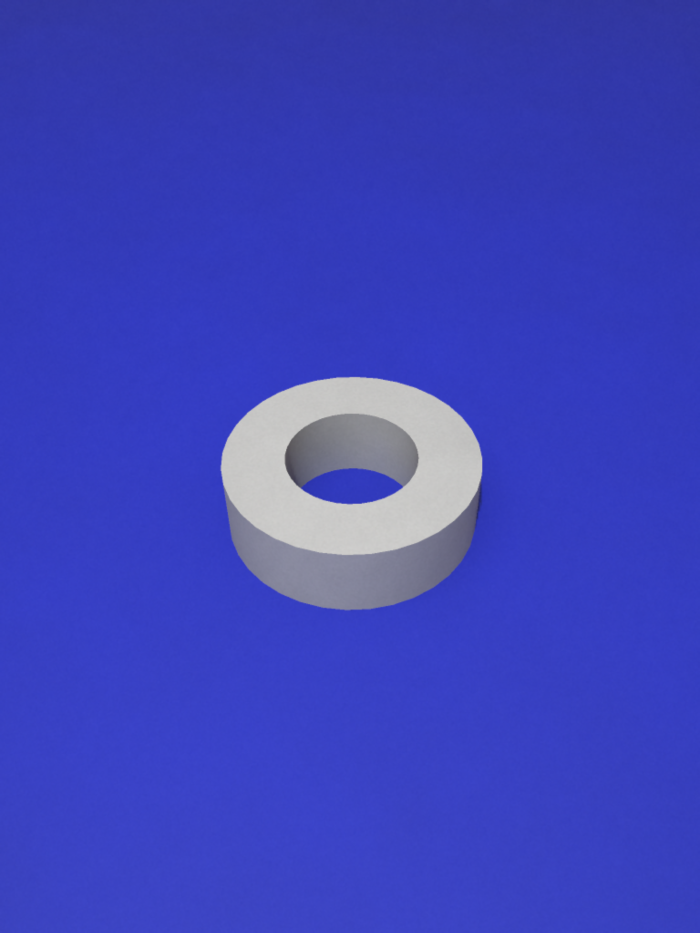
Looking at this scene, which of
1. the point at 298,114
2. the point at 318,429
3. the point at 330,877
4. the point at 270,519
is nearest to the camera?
the point at 330,877

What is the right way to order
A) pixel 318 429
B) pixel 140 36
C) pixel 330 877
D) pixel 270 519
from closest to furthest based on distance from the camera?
pixel 330 877
pixel 270 519
pixel 318 429
pixel 140 36

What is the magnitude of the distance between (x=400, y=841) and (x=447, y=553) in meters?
0.064

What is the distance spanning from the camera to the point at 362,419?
0.719ft

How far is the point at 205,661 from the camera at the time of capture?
18.7 centimetres

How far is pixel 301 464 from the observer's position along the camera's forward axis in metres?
0.221

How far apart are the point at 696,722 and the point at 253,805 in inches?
3.55

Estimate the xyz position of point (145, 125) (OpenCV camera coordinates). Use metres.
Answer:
(-0.095, -0.159, 0.403)

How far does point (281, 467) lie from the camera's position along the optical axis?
0.669 ft

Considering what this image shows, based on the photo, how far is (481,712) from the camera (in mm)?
177

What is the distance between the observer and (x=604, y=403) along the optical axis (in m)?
0.250

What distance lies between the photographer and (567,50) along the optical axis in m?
0.472

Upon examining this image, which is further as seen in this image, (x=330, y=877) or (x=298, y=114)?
(x=298, y=114)

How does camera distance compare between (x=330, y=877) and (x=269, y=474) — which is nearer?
(x=330, y=877)

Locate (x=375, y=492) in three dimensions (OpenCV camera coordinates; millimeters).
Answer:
(7, 7, 224)

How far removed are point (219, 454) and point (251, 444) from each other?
0.093 ft

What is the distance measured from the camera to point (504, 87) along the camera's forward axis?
43.3 centimetres

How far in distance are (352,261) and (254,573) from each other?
147mm

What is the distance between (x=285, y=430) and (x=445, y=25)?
39.2 cm

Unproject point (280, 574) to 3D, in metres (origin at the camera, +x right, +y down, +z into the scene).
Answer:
(-0.016, 0.024, 0.195)

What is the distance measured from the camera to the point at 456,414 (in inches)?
8.56

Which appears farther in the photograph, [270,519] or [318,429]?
[318,429]

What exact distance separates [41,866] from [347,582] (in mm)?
80
